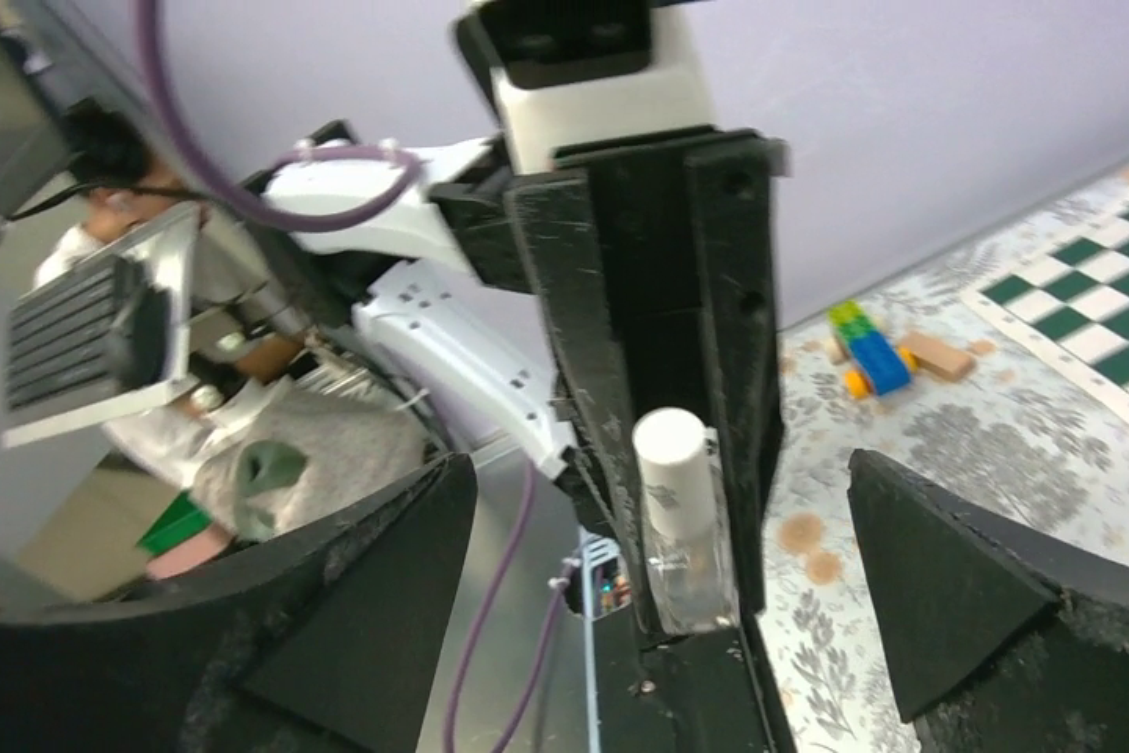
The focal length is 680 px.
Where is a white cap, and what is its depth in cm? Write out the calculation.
Pixel: (668, 430)
Opposite edges: (642, 478), (711, 468)
Span in the image = sqrt((711 - 642)**2 + (478 - 468)**2) = 70 px
Real span ~ 1.5 cm
Depth = focal length * real span / span in the image = 680 * 1.5 / 70 = 14.6 cm
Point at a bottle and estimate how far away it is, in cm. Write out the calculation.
Pixel: (687, 545)
Opposite edges: (645, 525), (724, 515)
Span in the image = sqrt((724 - 645)**2 + (525 - 515)**2) = 80 px
Real span ~ 1.9 cm
Depth = focal length * real span / span in the image = 680 * 1.9 / 80 = 16.1 cm
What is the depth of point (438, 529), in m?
0.124
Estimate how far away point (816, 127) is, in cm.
72.6
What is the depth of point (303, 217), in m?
0.399
